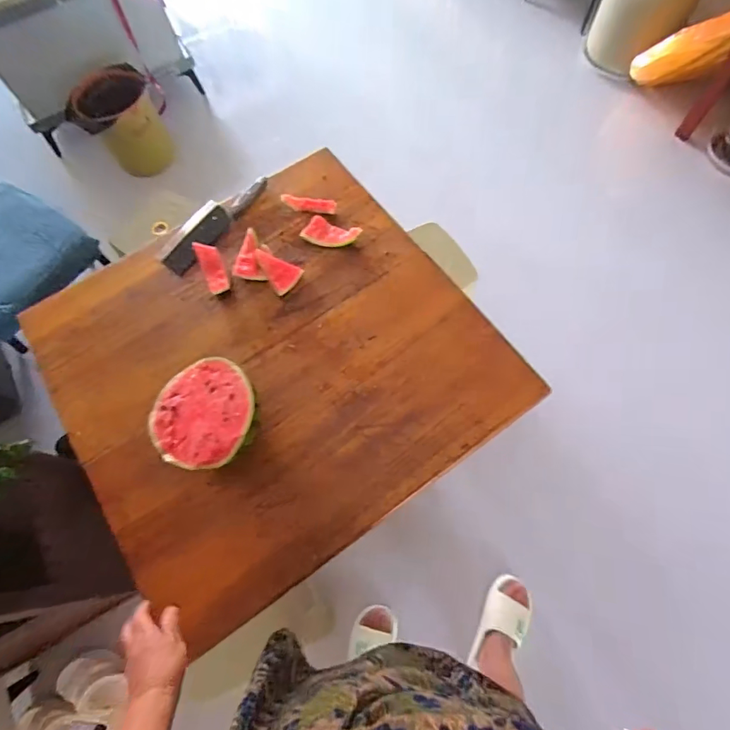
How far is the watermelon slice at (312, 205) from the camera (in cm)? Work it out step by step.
Edges: (281, 200), (336, 207)
Real size across the view ≈ 12.3 cm
Size in the image = √((336 - 281)² + (207 - 200)²) = 55 px
Focal length ≈ 440 px
Depth = focal length · real size / size in the image = 440 · 12.3 / 55 = 98.4 cm
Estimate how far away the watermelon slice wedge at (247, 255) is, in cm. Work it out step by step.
Edges: (249, 227), (260, 281)
Real size across the view ≈ 11.6 cm
Size in the image = √((260 - 249)² + (281 - 227)²) = 55 px
Depth = focal length · real size / size in the image = 440 · 11.6 / 55 = 92.8 cm
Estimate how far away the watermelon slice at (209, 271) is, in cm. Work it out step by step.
Edges: (197, 242), (218, 295)
Real size across the view ≈ 11.9 cm
Size in the image = √((218 - 197)² + (295 - 242)²) = 57 px
Depth = focal length · real size / size in the image = 440 · 11.9 / 57 = 91.9 cm
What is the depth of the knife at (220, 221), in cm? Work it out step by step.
Edges: (170, 270), (264, 177)
Real size across the view ≈ 29.0 cm
Size in the image = √((264 - 170)² + (270 - 177)²) = 132 px
Depth = focal length · real size / size in the image = 440 · 29.0 / 132 = 96.7 cm
